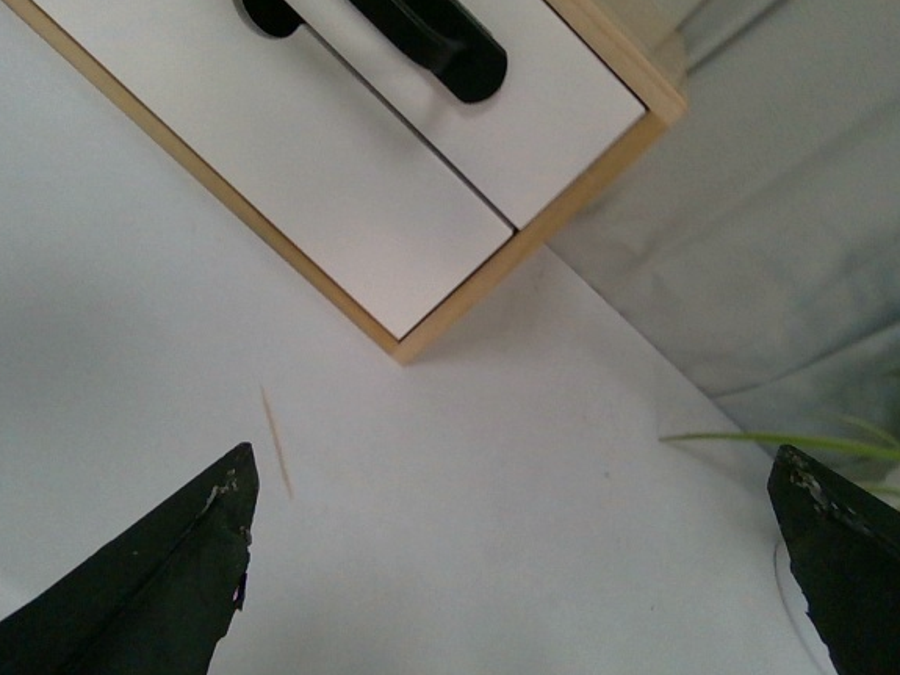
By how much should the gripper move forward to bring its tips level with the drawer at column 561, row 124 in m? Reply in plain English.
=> Something like 0.201 m.
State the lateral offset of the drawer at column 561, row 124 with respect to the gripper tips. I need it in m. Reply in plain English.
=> About 0.039 m right.
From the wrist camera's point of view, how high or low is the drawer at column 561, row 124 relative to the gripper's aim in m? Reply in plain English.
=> You need 0.008 m up.
